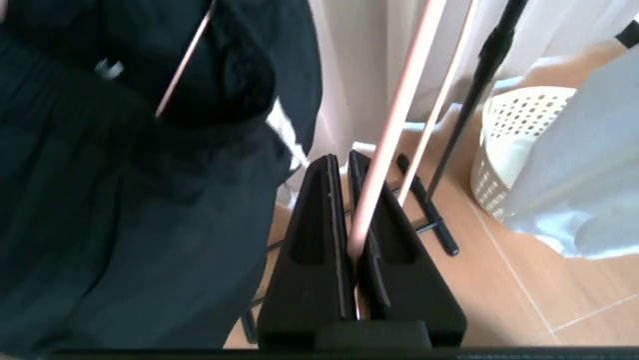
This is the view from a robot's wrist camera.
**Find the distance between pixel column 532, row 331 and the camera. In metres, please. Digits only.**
1.020

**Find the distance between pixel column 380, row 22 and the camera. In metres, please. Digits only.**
0.765

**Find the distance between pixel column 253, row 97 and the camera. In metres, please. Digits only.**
0.328

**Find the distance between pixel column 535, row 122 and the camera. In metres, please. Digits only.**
1.099

